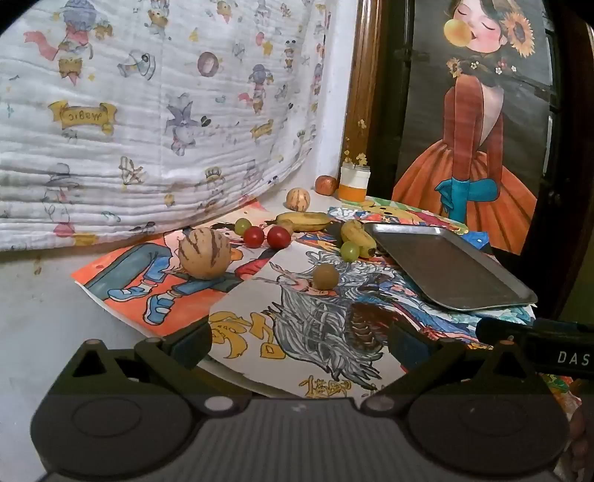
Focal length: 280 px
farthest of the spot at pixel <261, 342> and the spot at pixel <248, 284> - the spot at pixel <248, 284>
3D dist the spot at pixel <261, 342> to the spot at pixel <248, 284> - 8.9 cm
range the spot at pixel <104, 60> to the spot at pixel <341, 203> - 64.9 cm
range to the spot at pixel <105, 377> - 5.8 cm
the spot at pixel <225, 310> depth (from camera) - 21.6 cm
